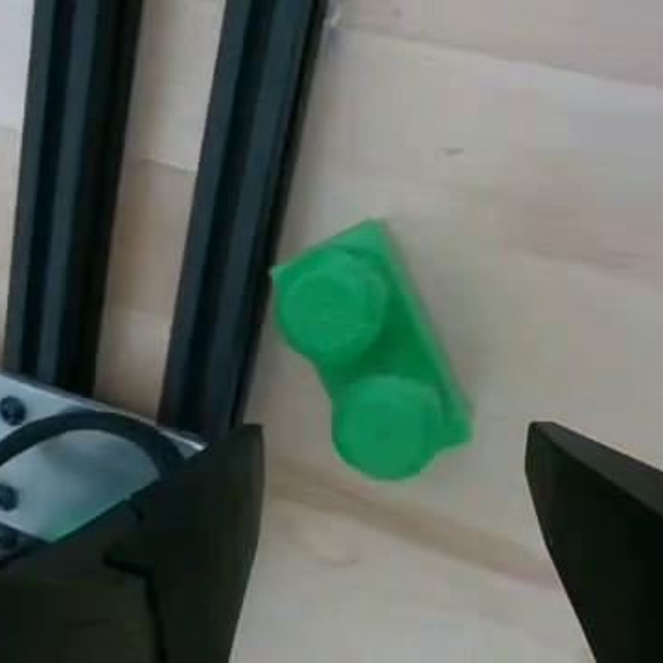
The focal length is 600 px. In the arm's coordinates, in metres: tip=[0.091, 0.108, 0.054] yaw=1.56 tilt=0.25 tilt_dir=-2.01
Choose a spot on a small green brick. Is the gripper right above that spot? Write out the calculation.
Small green brick: pixel (369, 376)
Going straight down, the gripper lands at: (412, 381)
Error right in the picture ≈ -0.011 m
Error up in the picture ≈ 0.000 m
Picture right, in the arm's axes = (cos(yaw), sin(yaw)) = (cos(1.56), sin(1.56)) = (0.011, 1.000)
Picture up, in the arm's axes = (-sin(yaw), cos(yaw)) = (-1.000, 0.011)
Move = error right × picture right + error up × picture up = -0.011 × (0.011, 1.000) + 0.000 × (-1.000, 0.011) = (0.000, -0.011) m
Target = tip + move = (0.091, 0.108) + (0.000, -0.011) = (0.091, 0.097) m
Distance to move = √(0.000² + (-0.011)²) = 0.011 m
Lined up (within 0.02 m)? 0.011 < 0.02, so yes
